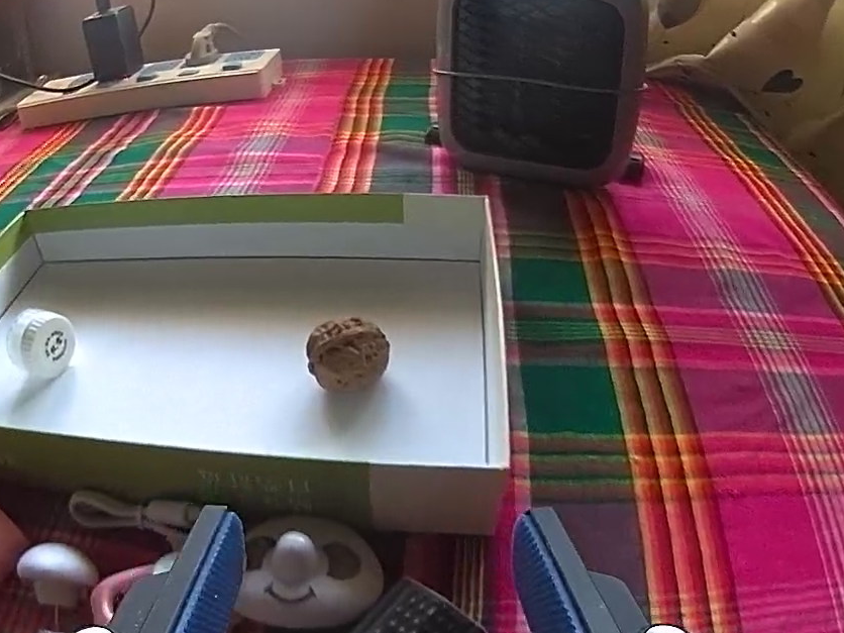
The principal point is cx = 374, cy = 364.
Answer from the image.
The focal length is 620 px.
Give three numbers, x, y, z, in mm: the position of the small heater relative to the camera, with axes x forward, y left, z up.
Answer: (284, -89, 172)
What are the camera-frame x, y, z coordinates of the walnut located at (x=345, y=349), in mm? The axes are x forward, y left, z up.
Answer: (215, 9, 5)
